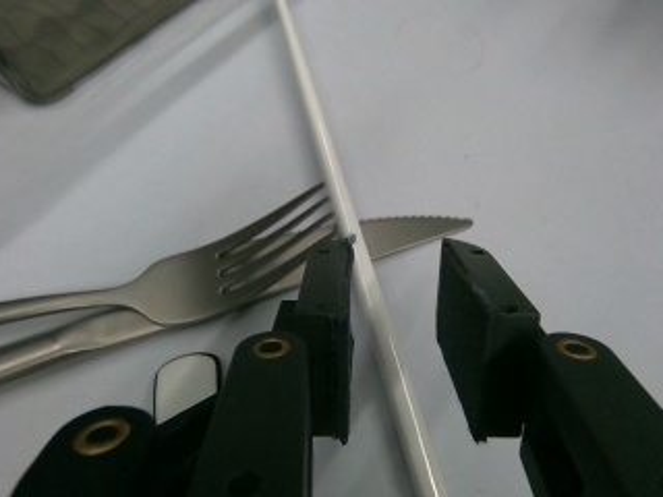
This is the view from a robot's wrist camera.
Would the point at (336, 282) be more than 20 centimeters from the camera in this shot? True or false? False.
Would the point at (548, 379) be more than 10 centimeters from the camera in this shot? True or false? False.
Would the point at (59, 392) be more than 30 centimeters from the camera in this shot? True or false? False.
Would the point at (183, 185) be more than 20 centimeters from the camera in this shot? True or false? False.
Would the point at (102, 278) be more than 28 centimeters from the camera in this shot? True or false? False.
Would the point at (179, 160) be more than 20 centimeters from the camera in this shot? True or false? False.
